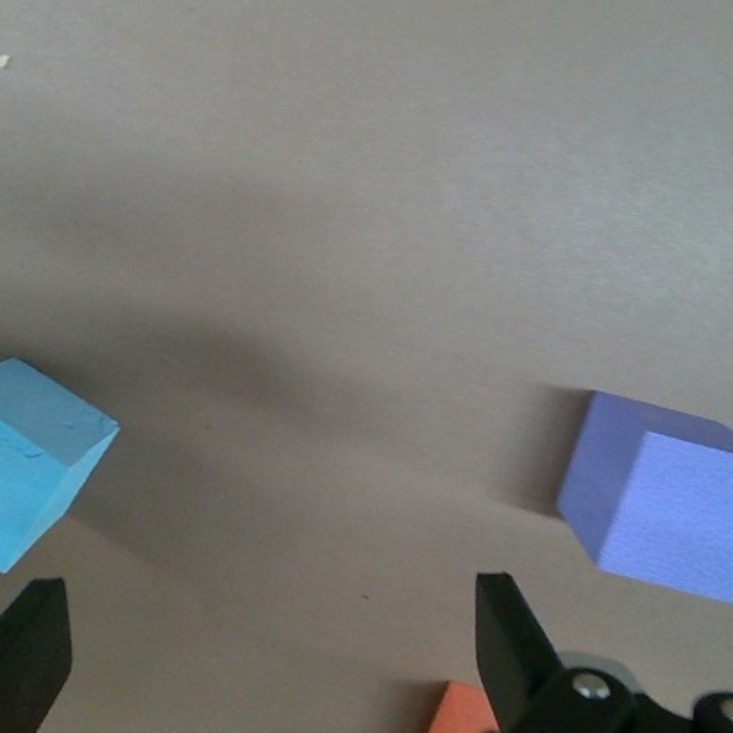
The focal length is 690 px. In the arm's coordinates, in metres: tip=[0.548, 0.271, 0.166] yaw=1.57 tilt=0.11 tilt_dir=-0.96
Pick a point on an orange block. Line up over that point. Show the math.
Orange block: pixel (456, 730)
Going straight down, the gripper lands at: (324, 401)
Offset right in the picture ≈ 0.063 m
Offset up in the picture ≈ -0.152 m
Picture right, in the arm's axes = (cos(yaw), sin(yaw)) = (cos(1.57), sin(1.57)) = (0.001, 1.000)
Picture up, in the arm's axes = (-sin(yaw), cos(yaw)) = (-1.000, 0.001)
Move = offset right × picture right + offset up × picture up = 0.063 × (0.001, 1.000) + (-0.152) × (-1.000, 0.001) = (0.152, 0.063) m
New position = tip + move = (0.548, 0.271) + (0.152, 0.063) = (0.700, 0.334) m
Length of the move = √(0.152² + 0.063²) = 0.165 m
Lined up to begin with (within 0.02 m)? 0.165 ≥ 0.02, so no
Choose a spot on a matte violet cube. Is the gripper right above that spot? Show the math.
Matte violet cube: pixel (676, 496)
Going straight down, the gripper lands at: (324, 401)
Offset right in the picture ≈ 0.139 m
Offset up in the picture ≈ -0.019 m
Picture right, in the arm's axes = (cos(yaw), sin(yaw)) = (cos(1.57), sin(1.57)) = (0.001, 1.000)
Picture up, in the arm's axes = (-sin(yaw), cos(yaw)) = (-1.000, 0.001)
Move = offset right × picture right + offset up × picture up = 0.139 × (0.001, 1.000) + (-0.019) × (-1.000, 0.001) = (0.019, 0.139) m
New position = tip + move = (0.548, 0.271) + (0.019, 0.139) = (0.567, 0.410) m
Length of the move = √(0.019² + 0.139²) = 0.140 m
Lined up (within 0.02 m)? 0.140 ≥ 0.02, so no
